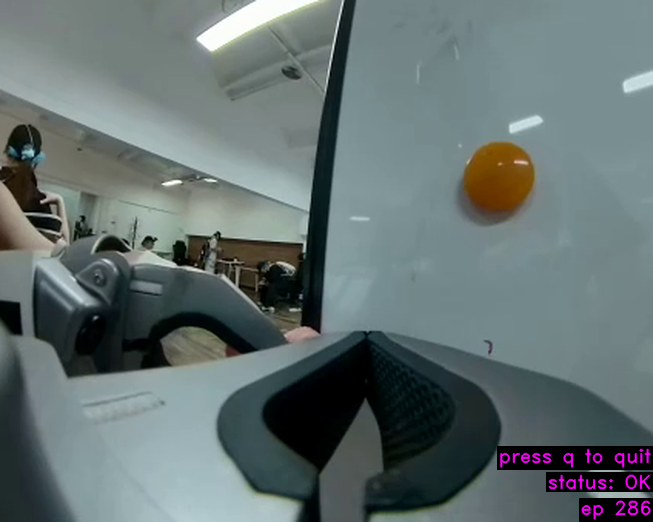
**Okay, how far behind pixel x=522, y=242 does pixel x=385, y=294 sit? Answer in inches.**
2.1 in

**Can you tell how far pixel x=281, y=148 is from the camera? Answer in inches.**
163.5 in

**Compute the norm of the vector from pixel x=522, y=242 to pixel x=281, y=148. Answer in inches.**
185.4 in

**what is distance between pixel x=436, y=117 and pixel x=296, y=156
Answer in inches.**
195.1 in

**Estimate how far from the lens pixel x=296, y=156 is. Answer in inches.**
178.8 in

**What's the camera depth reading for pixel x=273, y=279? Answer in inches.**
195.7 in

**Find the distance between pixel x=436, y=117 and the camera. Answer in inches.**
4.0 in

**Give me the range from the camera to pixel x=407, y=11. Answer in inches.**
4.3 in

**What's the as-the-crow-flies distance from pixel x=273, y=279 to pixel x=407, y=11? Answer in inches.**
198.2 in

